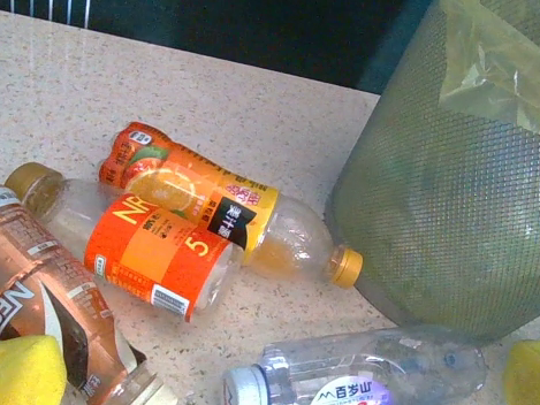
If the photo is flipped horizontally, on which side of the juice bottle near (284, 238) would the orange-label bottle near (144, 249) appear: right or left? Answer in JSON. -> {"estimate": "right"}
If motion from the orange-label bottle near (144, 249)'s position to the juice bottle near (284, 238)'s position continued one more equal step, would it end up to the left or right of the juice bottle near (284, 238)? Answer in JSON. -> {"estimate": "right"}
